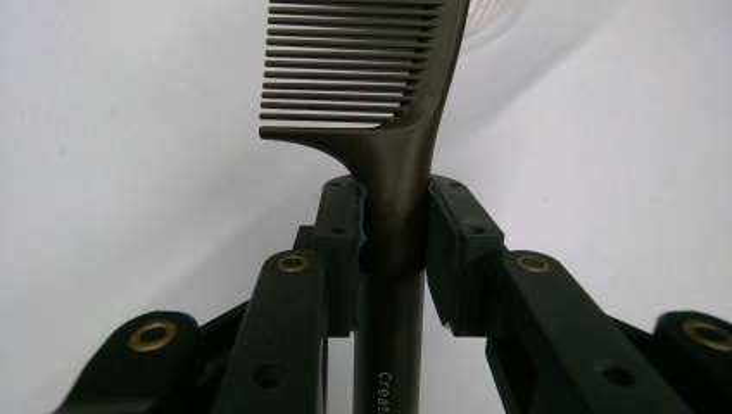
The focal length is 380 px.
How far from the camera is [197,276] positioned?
15.3 centimetres

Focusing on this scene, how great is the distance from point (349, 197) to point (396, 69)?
1.29 inches

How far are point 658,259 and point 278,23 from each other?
0.200 m

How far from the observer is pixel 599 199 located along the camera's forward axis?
7.44 inches

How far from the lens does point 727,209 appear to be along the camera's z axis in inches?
7.71

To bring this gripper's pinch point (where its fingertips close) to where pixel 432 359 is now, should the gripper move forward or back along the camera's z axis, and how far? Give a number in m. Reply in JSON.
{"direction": "forward", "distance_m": 0.041}

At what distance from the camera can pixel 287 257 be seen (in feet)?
0.242

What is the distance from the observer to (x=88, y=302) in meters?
0.145

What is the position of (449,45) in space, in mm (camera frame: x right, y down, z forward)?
(20, -39, 90)

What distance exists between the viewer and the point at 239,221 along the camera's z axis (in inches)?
6.43

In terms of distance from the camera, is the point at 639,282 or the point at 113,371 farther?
the point at 639,282

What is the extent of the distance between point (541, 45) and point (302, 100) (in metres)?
0.192

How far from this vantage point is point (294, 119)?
8.9cm

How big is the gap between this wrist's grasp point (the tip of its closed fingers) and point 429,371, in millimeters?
77

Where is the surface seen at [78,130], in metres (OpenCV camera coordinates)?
(-0.131, -0.035, 0.169)

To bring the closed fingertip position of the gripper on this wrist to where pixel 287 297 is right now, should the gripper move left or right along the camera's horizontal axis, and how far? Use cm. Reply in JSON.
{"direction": "left", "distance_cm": 2.3}

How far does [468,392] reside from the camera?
0.150 meters

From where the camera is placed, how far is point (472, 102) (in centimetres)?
20.1

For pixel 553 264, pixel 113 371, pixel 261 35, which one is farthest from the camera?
pixel 261 35

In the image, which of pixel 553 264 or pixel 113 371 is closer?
pixel 113 371

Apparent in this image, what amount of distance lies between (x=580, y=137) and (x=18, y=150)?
0.890ft

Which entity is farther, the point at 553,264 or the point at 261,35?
the point at 261,35

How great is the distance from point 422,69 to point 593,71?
0.601 feet

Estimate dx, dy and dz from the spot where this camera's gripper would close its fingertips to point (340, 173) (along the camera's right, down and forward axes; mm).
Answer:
(-22, -18, 65)

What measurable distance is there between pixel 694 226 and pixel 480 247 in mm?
184

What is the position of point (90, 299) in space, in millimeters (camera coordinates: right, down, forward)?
(-108, 36, 146)

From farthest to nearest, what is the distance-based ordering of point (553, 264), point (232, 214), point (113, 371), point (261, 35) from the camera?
point (261, 35), point (232, 214), point (553, 264), point (113, 371)
